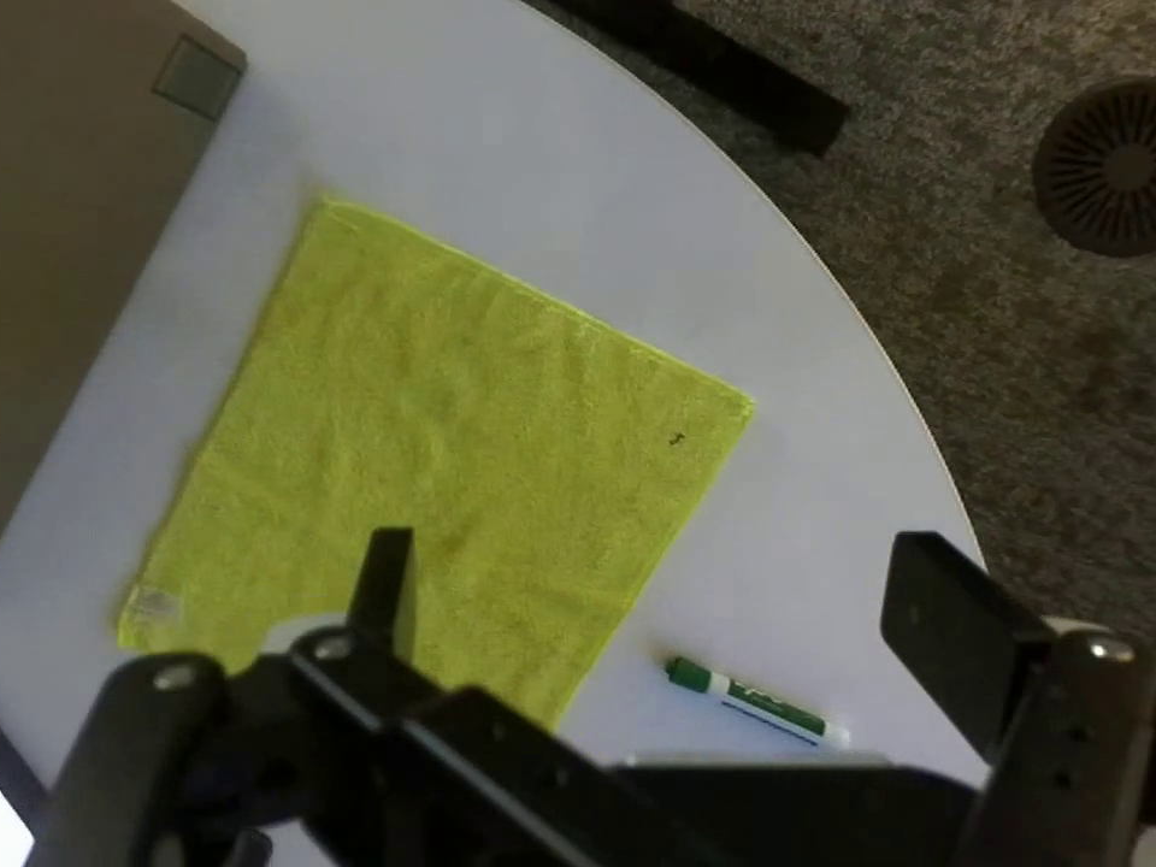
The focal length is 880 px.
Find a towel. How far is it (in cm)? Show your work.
Pixel: (483, 435)
Edges: (217, 413), (629, 610)
Apparent size = √((629 − 217)² + (610 − 413)²) = 457 px
Physical size ≈ 31.6 cm
Depth = focal length × physical size ÷ apparent size = 880 × 31.6 ÷ 457 = 60.8 cm
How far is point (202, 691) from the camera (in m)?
0.105
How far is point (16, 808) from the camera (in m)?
0.674
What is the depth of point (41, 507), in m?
0.663
